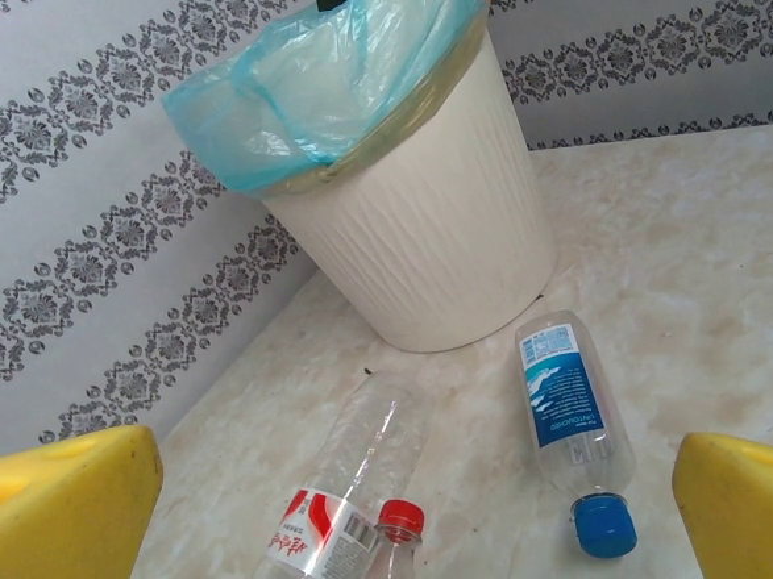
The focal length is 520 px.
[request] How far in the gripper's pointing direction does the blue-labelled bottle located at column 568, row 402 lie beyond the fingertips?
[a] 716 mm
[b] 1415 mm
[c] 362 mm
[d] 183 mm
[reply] d
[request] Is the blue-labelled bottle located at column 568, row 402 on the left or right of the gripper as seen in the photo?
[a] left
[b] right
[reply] b
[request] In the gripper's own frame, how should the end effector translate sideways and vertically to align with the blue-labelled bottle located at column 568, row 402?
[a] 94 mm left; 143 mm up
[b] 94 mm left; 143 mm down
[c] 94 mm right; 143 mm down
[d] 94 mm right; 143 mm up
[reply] c
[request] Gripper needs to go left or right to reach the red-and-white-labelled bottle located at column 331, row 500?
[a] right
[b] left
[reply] b
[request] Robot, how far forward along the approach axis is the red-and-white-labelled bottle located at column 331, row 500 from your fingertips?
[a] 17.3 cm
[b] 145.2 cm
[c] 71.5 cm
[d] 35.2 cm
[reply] a
